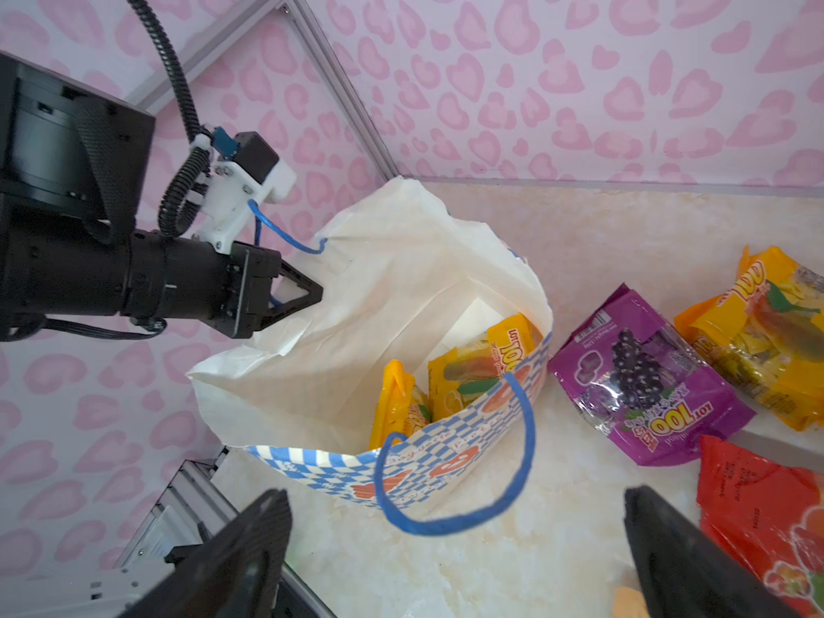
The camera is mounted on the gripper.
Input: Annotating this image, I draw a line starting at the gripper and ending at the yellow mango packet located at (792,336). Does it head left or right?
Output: Right
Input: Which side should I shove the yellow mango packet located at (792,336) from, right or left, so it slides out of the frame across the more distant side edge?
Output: Right
